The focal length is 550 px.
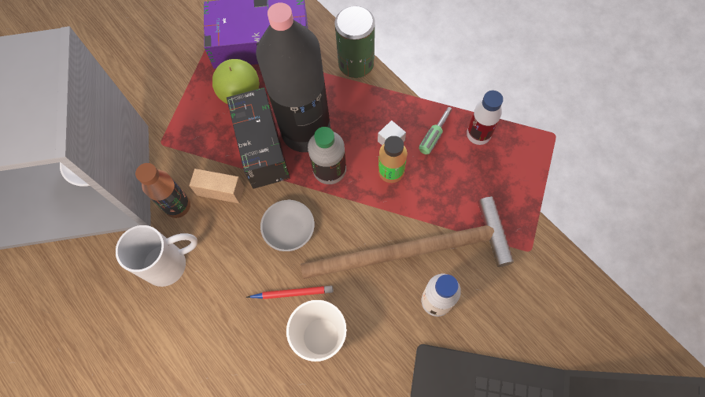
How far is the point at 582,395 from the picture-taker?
775 millimetres

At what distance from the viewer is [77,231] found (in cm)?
90.9

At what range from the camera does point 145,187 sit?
81.8 cm

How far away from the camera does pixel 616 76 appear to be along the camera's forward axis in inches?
75.04

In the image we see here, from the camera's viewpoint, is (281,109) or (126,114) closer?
(281,109)

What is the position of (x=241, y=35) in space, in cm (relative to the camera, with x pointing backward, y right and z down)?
(-97.0, -19.3, -28.4)

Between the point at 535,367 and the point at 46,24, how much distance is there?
42.20 inches

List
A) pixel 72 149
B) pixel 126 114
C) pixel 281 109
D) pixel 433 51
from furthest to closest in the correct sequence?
1. pixel 433 51
2. pixel 126 114
3. pixel 281 109
4. pixel 72 149

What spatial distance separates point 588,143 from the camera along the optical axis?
182.1cm

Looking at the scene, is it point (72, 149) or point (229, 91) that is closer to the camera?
point (72, 149)

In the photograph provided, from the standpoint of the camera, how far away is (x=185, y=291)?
0.882 m

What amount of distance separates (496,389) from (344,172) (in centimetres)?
41.1

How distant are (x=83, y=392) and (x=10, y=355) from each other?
133mm

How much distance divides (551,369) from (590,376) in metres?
0.056

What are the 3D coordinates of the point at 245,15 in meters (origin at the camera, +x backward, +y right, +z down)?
(-0.985, -0.191, -0.325)

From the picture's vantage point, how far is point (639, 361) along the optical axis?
827mm

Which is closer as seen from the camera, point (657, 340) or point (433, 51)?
point (657, 340)

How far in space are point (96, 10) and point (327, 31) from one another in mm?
455

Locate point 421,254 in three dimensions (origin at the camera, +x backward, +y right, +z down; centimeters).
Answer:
(-89.2, 11.1, 9.1)

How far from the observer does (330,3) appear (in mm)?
2045

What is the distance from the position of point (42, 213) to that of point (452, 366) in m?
0.708

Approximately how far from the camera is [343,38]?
0.908m

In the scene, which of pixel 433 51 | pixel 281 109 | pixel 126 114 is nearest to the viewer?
pixel 281 109
